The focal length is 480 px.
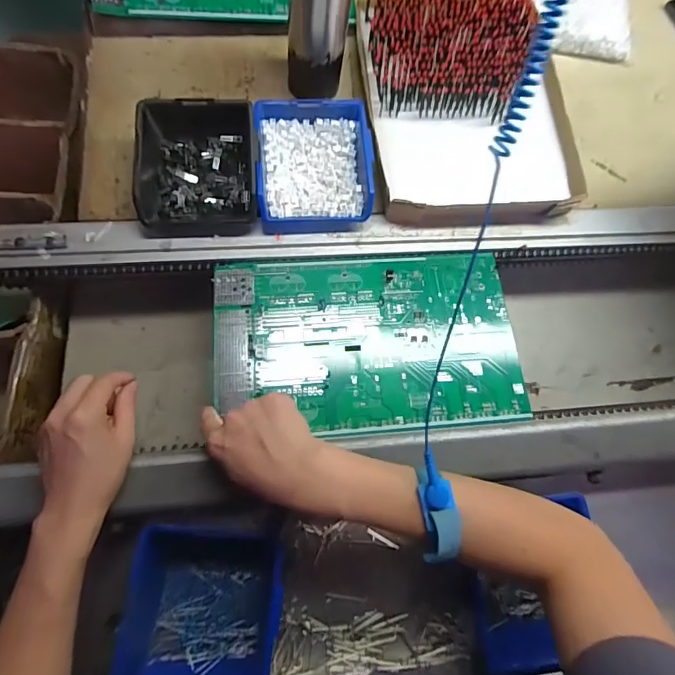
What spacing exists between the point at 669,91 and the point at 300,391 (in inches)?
25.33

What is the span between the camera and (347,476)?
1.190 feet

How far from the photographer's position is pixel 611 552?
1.137ft

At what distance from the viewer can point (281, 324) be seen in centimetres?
48.5

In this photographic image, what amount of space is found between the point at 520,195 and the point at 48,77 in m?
0.617

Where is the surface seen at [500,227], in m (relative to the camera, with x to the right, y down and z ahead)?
(0.186, -0.126, 0.531)

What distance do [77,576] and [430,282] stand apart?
404 millimetres

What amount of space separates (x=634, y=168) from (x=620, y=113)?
91 mm

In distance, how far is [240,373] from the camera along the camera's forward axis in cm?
46.9

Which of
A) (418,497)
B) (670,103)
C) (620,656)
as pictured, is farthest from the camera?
(670,103)

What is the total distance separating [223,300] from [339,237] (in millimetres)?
140

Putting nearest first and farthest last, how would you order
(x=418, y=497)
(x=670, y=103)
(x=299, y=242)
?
(x=418, y=497), (x=299, y=242), (x=670, y=103)

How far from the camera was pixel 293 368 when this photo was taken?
47.4 centimetres

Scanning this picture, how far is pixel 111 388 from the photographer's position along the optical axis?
40.5 centimetres

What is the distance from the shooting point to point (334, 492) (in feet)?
1.171

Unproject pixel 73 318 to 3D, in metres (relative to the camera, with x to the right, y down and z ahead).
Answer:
(-0.314, -0.024, 0.570)

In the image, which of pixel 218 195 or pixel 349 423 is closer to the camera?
pixel 349 423

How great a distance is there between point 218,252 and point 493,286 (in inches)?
11.85

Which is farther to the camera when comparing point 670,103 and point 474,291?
point 670,103

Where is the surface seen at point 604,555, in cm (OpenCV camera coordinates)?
(18.3, 14.8, 34.0)

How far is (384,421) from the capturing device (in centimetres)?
46.6

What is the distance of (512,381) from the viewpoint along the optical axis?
488 millimetres

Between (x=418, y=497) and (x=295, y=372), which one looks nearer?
(x=418, y=497)
